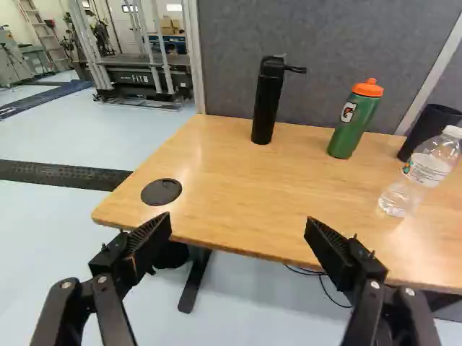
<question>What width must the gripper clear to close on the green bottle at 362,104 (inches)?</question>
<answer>2.9 in</answer>
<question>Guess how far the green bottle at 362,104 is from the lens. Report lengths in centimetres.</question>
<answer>44.4 cm</answer>
